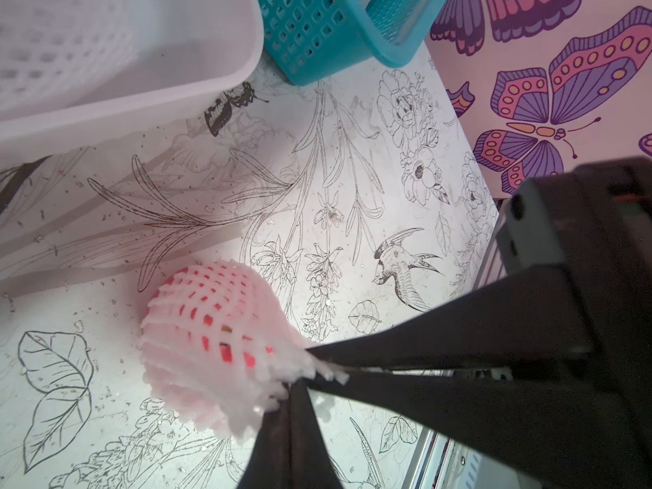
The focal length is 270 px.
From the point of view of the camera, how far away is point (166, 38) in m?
0.186

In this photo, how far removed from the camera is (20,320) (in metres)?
0.126

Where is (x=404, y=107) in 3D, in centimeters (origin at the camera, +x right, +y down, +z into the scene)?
(10.4, -17.6, 39.0)

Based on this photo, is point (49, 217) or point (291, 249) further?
point (291, 249)

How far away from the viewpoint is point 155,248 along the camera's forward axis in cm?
17.2

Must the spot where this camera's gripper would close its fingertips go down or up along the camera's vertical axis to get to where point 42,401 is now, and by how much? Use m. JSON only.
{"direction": "down", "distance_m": 0.030}

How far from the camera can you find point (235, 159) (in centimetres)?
21.7

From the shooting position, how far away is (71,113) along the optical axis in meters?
0.100

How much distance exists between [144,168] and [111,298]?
8.2cm

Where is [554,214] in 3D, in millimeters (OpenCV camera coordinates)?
(62, -8, 83)

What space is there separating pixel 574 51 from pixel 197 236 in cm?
55.1

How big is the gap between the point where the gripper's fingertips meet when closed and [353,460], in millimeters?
229

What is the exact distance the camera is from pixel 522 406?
71 millimetres

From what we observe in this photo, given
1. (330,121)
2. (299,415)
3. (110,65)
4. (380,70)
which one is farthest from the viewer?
(380,70)

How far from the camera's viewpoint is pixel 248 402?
8.3 centimetres

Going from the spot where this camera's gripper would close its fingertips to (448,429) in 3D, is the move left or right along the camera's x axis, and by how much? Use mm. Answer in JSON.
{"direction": "right", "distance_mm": 43}

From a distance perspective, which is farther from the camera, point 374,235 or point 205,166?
point 374,235

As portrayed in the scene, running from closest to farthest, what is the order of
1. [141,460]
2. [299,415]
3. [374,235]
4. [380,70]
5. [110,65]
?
[299,415]
[110,65]
[141,460]
[374,235]
[380,70]

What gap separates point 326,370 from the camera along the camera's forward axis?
9.2cm

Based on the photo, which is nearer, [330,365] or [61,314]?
[330,365]

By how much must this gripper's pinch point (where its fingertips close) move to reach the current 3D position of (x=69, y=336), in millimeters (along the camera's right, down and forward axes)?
(-133, 0, 44)

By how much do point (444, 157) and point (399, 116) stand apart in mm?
111

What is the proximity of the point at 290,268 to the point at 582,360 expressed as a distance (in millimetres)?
193

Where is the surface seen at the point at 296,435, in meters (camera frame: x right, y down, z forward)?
(-0.008, 0.045, 0.069)

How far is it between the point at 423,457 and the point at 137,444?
12.26 inches

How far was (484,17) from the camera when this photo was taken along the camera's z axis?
443 millimetres

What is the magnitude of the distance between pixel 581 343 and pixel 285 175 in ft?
0.712
